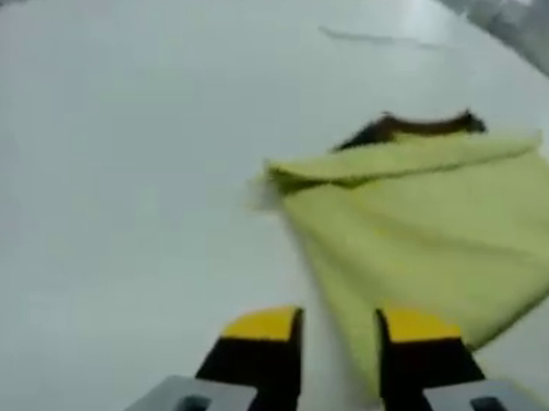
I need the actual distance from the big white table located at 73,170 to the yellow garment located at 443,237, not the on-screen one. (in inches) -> Straight line: 11.8 inches.
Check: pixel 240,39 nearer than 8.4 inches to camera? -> no
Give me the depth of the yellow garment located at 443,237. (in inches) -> Its depth is about 8.4 inches.
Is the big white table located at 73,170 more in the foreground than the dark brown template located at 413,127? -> yes
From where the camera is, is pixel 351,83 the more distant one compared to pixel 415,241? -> yes
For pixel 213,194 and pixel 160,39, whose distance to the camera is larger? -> The more distant is pixel 160,39.
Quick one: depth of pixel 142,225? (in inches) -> 8.0 inches.
